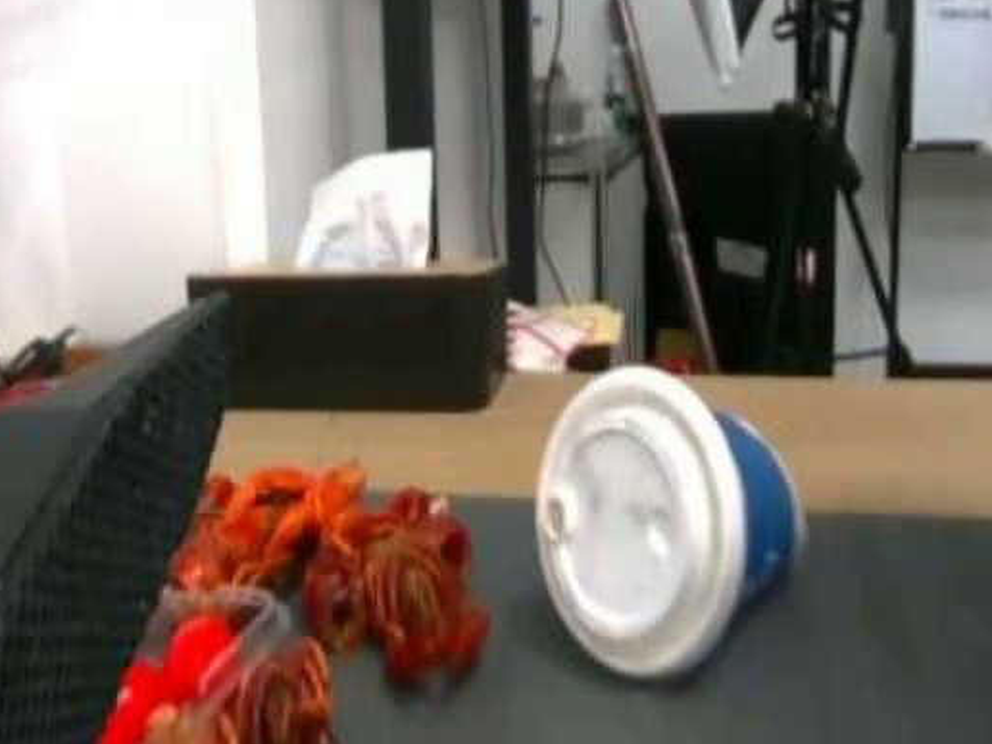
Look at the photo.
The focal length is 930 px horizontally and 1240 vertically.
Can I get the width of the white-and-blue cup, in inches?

Approximately 4 in.

